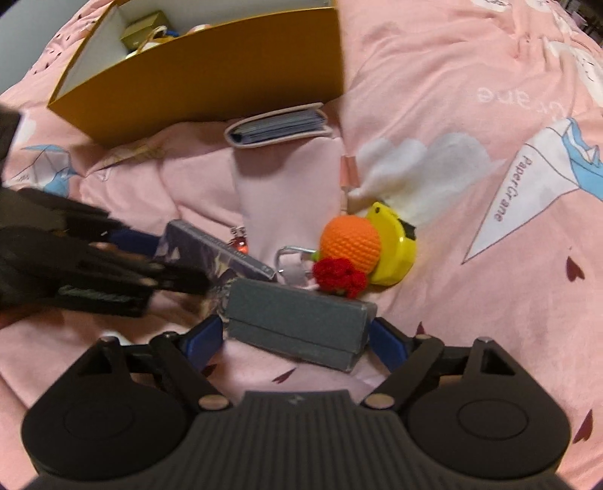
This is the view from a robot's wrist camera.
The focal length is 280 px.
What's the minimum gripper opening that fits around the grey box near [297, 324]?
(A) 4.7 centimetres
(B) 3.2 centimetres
B
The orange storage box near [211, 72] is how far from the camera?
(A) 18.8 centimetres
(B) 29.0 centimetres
A
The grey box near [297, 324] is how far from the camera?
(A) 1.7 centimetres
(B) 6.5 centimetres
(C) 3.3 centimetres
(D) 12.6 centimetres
D
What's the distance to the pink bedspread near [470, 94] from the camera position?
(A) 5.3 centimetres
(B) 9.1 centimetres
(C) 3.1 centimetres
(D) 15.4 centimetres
D
